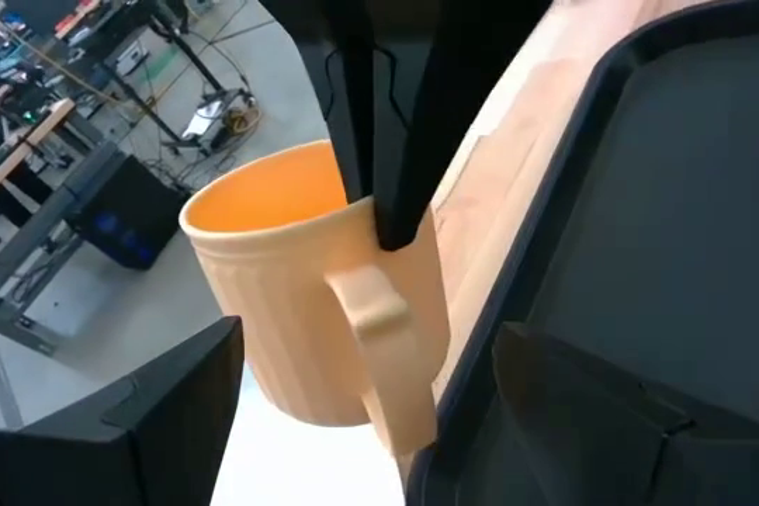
Operator: Could the fingertips reach the tray seen at (x=637, y=276) only by traveling more than 13 centimeters in a straight line?
Robot: yes
Operator: Is the cup farther from or closer to the camera than the tray seen at (x=637, y=276)? State which.
Robot: closer
Operator: Across the image, toward the cup, which way does the tray seen at (x=637, y=276) need to go? Left or right?
Robot: left
